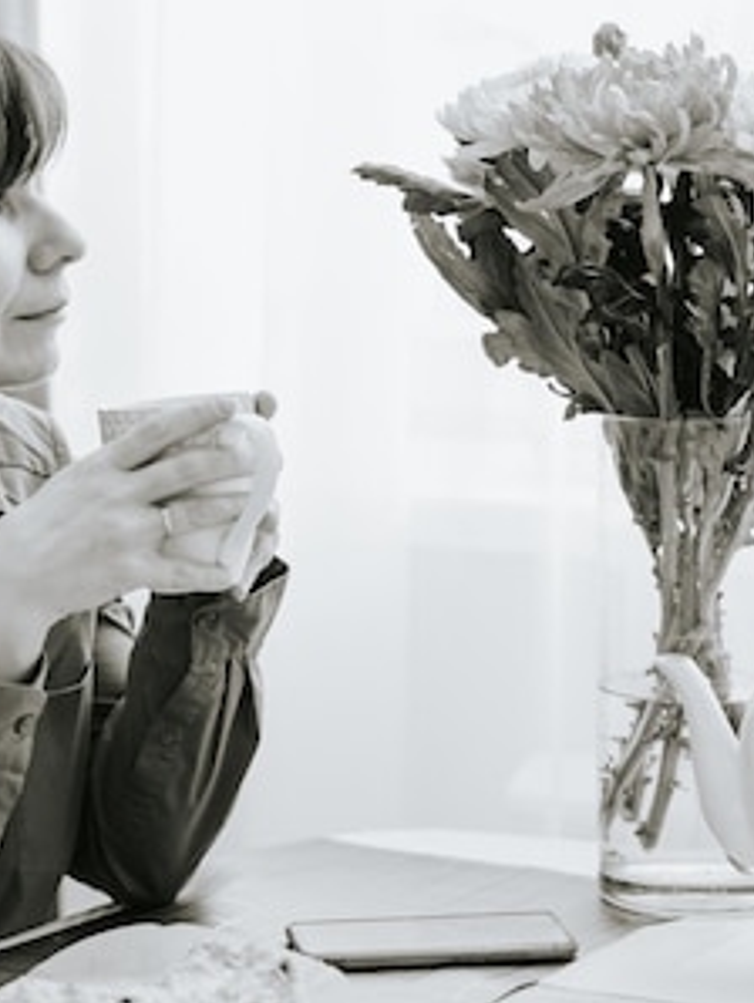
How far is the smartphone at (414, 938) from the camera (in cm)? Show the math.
Edge pixels: (289, 947), (574, 938)
Actual size across the view ~ 14.4 cm
Apparent size = sqrt((574 - 289)**2 + (947 - 938)**2) = 285 px
Focal length ~ 4690 px
Distance from the camera = focal length * actual size / apparent size = 4690 * 14.4 / 285 = 237.0 cm
